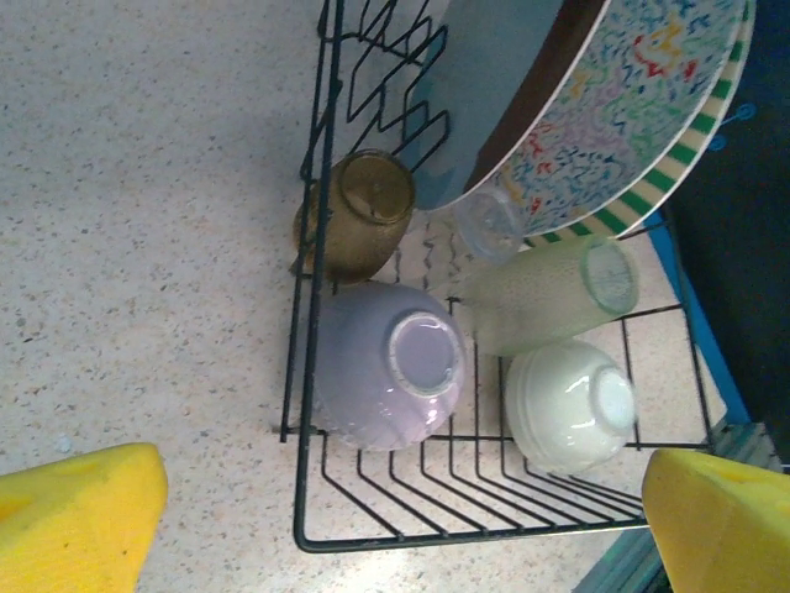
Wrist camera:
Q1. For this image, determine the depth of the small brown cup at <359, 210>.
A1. 27.7 cm

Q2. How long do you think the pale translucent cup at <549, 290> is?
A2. 13.2 cm

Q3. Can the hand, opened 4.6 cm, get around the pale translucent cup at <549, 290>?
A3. No

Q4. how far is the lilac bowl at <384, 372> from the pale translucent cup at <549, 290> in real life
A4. 13.5 cm

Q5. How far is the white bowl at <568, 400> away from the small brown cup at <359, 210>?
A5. 22.3 cm

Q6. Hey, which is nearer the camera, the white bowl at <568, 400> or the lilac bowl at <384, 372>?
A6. The lilac bowl

